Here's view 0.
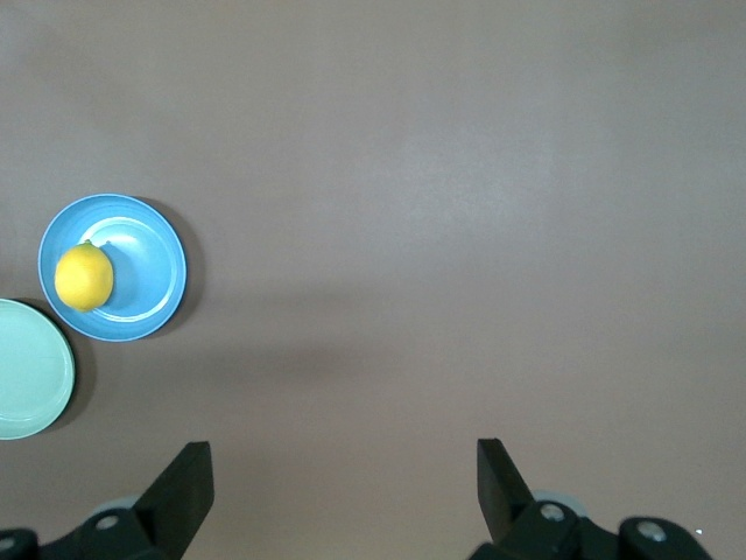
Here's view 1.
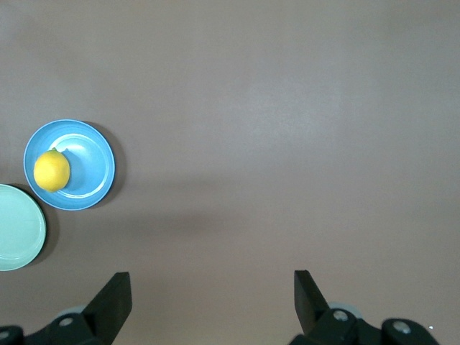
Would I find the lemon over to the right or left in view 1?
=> left
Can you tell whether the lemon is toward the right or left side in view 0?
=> left
